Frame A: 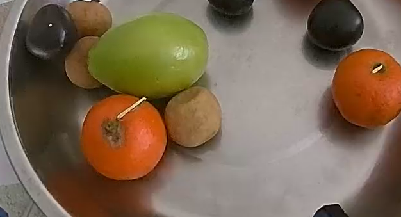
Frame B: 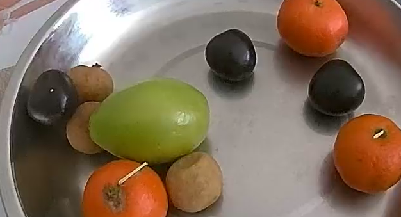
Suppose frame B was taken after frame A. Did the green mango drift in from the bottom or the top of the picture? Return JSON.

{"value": "the top"}

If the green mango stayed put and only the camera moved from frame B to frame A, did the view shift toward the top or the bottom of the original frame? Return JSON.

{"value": "the bottom"}

